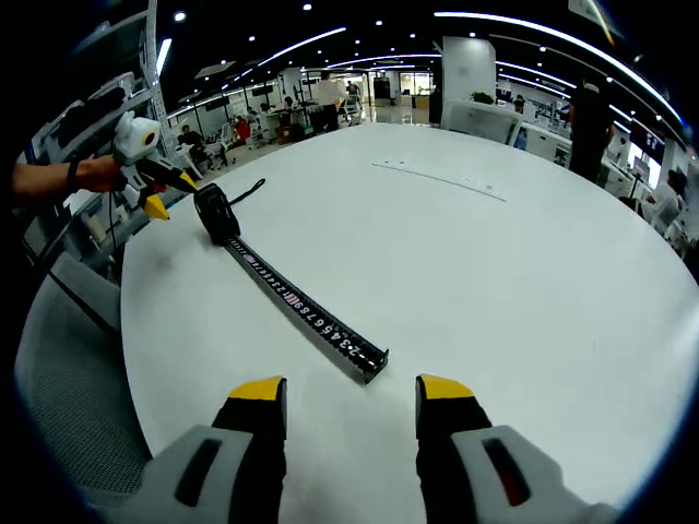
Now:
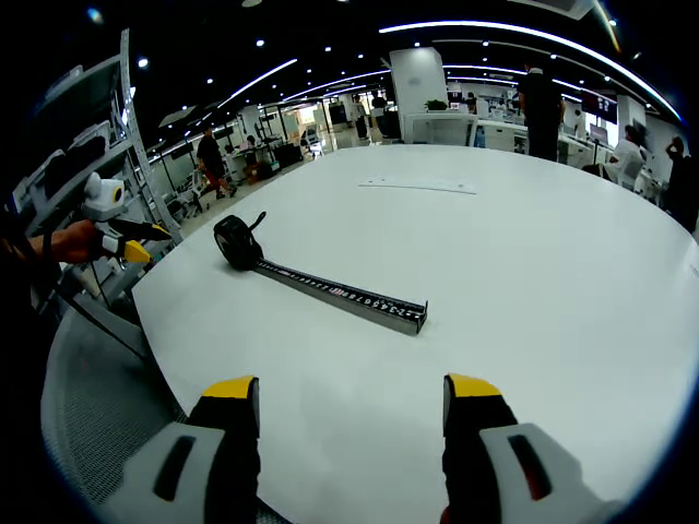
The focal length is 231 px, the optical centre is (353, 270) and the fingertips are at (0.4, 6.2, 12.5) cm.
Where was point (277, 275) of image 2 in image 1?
[243, 260]
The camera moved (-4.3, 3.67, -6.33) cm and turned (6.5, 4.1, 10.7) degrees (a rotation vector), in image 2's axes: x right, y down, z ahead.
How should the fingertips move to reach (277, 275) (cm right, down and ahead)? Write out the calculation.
Match in image 1: (243, 260)
Lens distortion: too large to triangulate
Depth ≈ 30.6 cm
Right of the camera ≈ -10.4 cm
Down from the camera ≈ 0.8 cm
From the fingertips = (right, down, depth) - fingertips = (-10.4, 0.8, 30.6) - (0.4, 6.2, 12.5) = (-10.8, -5.4, 18.1) cm
If I closed now, would that point be between the fingertips? no
